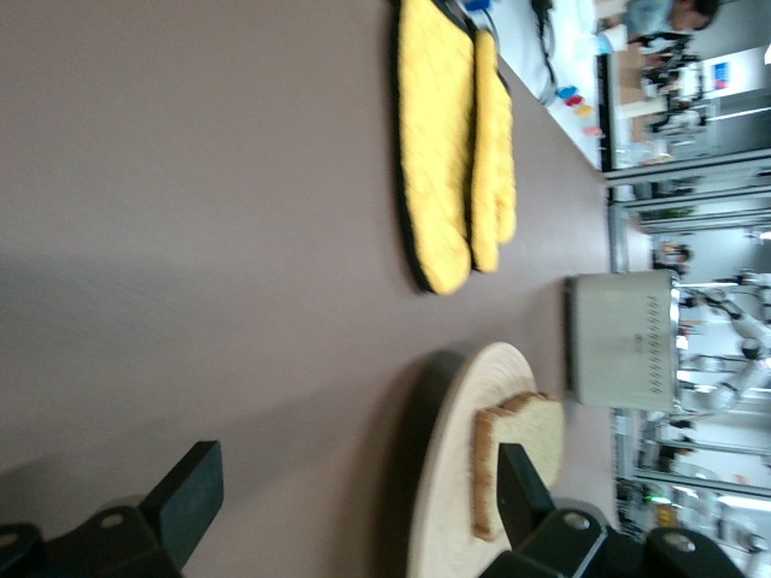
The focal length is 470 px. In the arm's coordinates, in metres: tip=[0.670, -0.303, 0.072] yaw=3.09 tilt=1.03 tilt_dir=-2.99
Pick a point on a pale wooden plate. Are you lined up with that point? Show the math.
Pale wooden plate: at (446, 550)
Going straight down, the gripper lands at: (220, 446)
Gap right in the picture ≈ 0.201 m
Gap up in the picture ≈ -0.119 m
Picture right, in the arm's axes = (cos(yaw), sin(yaw)) = (cos(3.09), sin(3.09)) = (-0.999, 0.052)
Picture up, in the arm's axes = (-sin(yaw), cos(yaw)) = (-0.052, -0.999)
Move = gap right · picture right + gap up · picture up = 0.201 · (-0.999, 0.052) + (-0.119) · (-0.052, -0.999) = (-0.195, 0.129) m
Target = tip + move = (0.670, -0.303) + (-0.195, 0.129) = (0.475, -0.174) m
Distance to move = √((-0.195)² + 0.129²) = 0.234 m
Lined up (within 0.02 m)? 0.234 ≥ 0.02, so no
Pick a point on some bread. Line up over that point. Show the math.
Bread: at (528, 420)
Going straight down, the gripper lands at: (220, 446)
Gap right in the picture ≈ 0.308 m
Gap up in the picture ≈ -0.034 m, after correcting for the viewing angle (in raw pixels, the point is above the landing spot)
Picture right, in the arm's axes = (cos(yaw), sin(yaw)) = (cos(3.09), sin(3.09)) = (-0.999, 0.052)
Picture up, in the arm's axes = (-sin(yaw), cos(yaw)) = (-0.052, -0.999)
Move = gap right · picture right + gap up · picture up = 0.308 · (-0.999, 0.052) + (-0.034) · (-0.052, -0.999) = (-0.306, 0.050) m
Target = tip + move = (0.670, -0.303) + (-0.306, 0.050) = (0.364, -0.253) m
Distance to move = √((-0.306)² + 0.050²) = 0.310 m
Lined up to begin with (within 0.02 m)? 0.310 ≥ 0.02, so no
